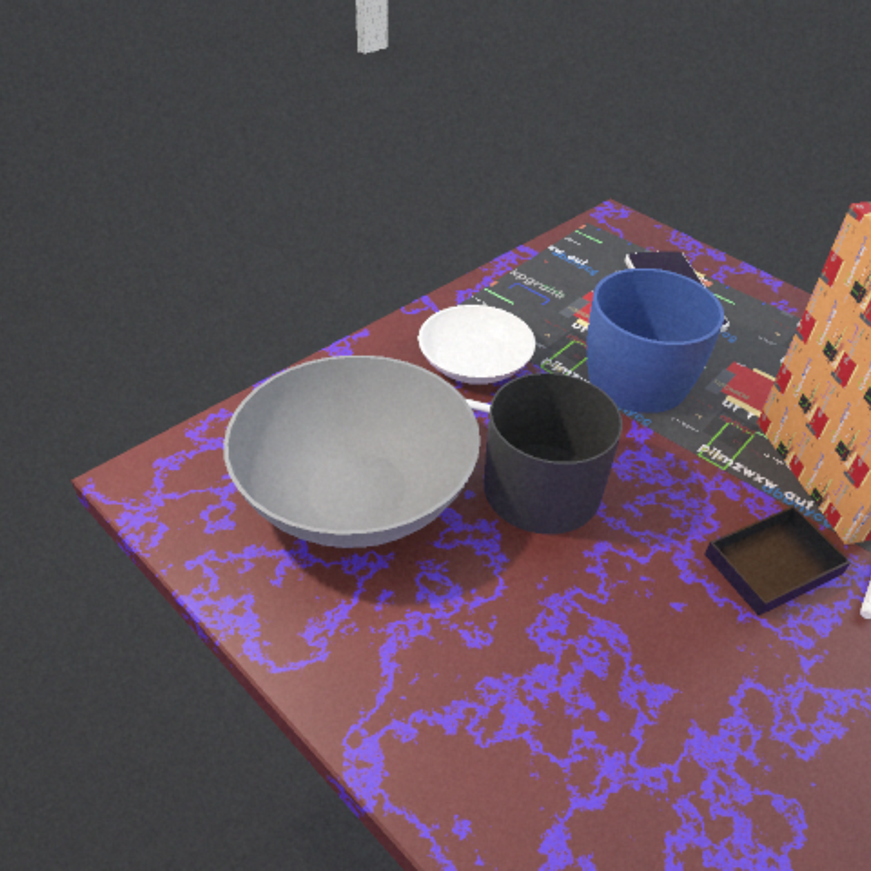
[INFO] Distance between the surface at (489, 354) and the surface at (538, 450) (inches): 4.9 in
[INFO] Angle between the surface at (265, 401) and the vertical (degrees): 20°
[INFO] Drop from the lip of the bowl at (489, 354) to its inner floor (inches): 0.8 in
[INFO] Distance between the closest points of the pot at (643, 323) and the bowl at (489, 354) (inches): 1.8 in
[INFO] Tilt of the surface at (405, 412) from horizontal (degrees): 52°
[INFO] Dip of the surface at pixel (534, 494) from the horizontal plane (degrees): 89°
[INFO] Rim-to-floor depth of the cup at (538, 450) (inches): 3.0 in
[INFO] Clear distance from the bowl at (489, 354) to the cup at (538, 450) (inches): 2.4 in
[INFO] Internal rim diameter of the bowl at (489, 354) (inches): 4.0 in
